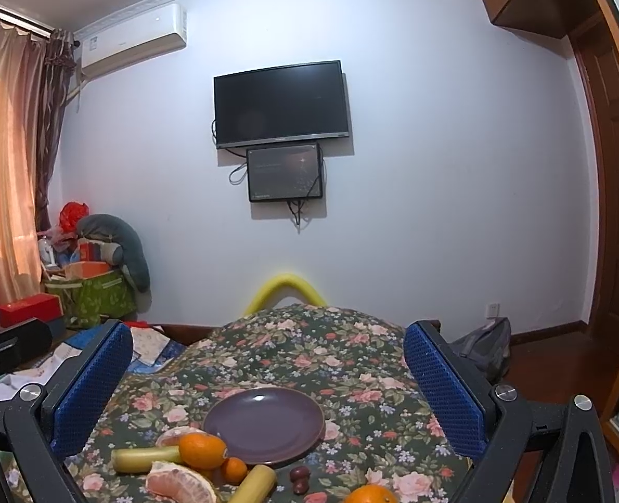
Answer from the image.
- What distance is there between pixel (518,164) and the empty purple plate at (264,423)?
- approx. 1.88 metres
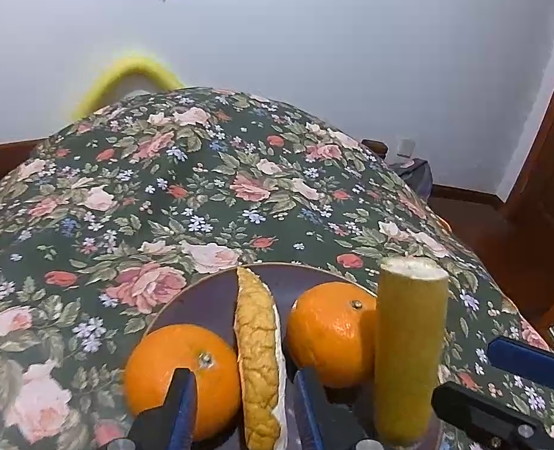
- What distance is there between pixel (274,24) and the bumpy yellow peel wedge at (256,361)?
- approx. 1.37 metres
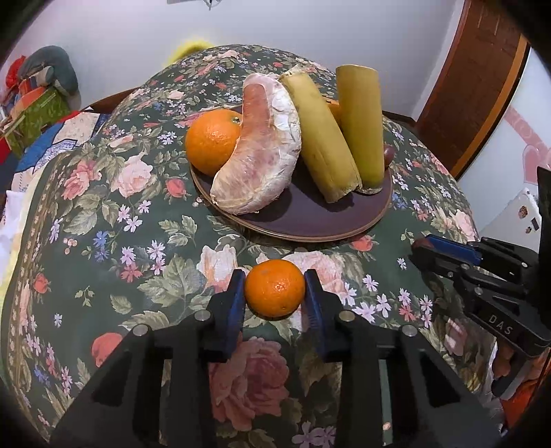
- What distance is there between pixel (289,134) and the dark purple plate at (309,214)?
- approx. 0.07 metres
